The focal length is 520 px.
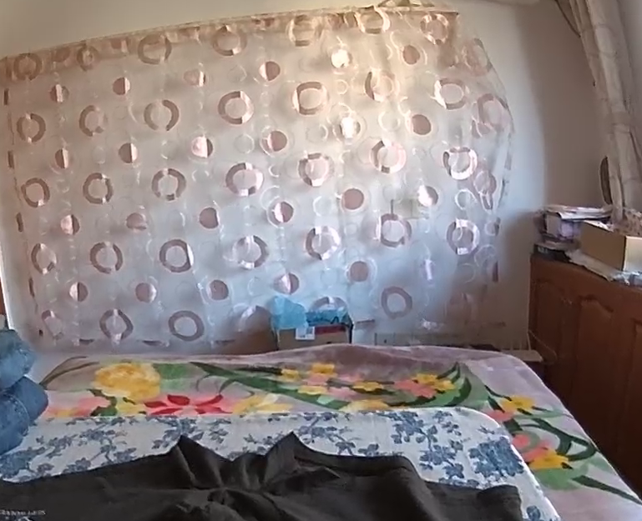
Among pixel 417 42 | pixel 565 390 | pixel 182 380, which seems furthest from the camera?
pixel 417 42

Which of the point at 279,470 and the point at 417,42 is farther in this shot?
the point at 417,42

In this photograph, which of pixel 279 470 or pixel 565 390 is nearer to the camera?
pixel 279 470

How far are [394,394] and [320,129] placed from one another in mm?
1309

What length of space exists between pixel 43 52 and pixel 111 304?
4.257ft

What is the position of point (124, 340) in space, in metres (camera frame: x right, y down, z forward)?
(-0.897, 0.349, 2.249)

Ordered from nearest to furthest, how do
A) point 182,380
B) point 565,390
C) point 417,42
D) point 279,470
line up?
point 279,470 < point 182,380 < point 565,390 < point 417,42

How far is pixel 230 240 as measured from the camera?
2230 millimetres

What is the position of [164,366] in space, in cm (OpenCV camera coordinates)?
(-46.2, 30.8, 147.0)

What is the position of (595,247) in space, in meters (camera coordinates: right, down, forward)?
(1.044, -0.109, 1.791)

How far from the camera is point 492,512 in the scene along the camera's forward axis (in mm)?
329

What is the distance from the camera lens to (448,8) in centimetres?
214.1

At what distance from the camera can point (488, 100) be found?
85.95 inches

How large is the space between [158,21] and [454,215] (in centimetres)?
155.6

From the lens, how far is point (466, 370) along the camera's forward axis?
1412mm

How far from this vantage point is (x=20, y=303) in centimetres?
220.8

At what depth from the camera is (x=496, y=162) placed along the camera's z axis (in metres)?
2.20

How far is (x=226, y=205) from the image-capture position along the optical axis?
2.21m

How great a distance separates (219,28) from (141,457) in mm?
2129

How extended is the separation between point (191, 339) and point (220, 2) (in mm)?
1566

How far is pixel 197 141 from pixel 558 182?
5.278 ft

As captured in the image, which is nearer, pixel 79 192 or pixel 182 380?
pixel 182 380

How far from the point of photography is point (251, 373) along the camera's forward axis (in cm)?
141.4
